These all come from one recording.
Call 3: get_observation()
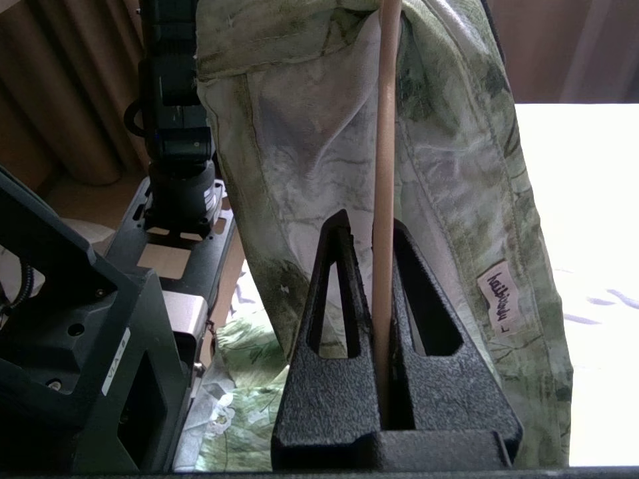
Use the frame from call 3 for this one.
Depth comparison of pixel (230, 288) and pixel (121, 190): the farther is pixel (121, 190).
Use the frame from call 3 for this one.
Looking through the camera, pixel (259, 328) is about 0.480 metres away.
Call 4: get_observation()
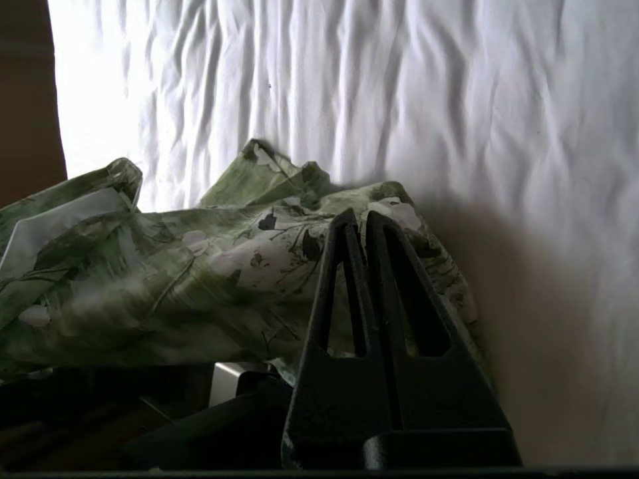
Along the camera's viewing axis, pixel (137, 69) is 0.645 metres out.
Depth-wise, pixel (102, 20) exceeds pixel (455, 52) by 0.336 metres.
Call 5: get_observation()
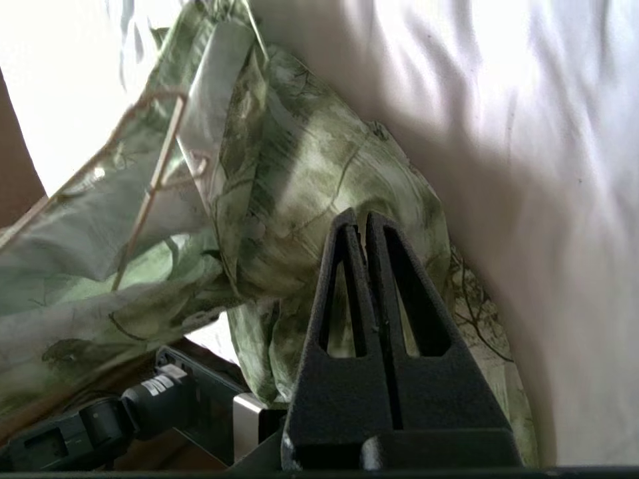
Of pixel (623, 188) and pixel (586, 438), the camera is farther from pixel (586, 438).
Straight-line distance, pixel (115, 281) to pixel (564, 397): 0.295 metres.
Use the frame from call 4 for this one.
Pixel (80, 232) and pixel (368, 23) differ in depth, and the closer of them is pixel (80, 232).
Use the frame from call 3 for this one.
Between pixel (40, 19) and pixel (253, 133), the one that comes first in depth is pixel (253, 133).
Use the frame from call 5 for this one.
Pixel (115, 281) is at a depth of 0.275 metres.
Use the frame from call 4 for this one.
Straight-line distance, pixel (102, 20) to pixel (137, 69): 0.121 metres.
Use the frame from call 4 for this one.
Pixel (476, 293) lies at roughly 0.367 metres from the camera.
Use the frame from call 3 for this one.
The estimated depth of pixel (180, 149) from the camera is 0.525 metres.
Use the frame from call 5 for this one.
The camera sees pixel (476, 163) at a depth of 0.252 metres.
